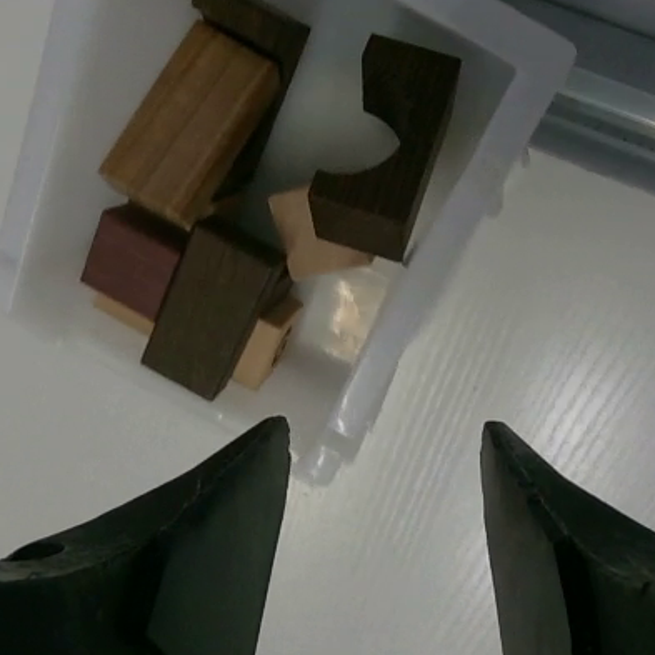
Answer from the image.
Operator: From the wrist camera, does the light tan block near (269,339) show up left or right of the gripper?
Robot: Left
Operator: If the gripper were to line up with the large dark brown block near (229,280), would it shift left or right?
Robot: Left
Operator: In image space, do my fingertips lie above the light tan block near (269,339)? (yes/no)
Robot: No
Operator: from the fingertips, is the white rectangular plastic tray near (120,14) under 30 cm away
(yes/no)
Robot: Yes
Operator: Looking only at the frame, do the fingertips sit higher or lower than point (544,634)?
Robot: Higher
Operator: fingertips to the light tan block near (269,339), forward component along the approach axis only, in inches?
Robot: 2.9 in
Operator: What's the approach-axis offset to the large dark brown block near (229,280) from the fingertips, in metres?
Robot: 0.074 m
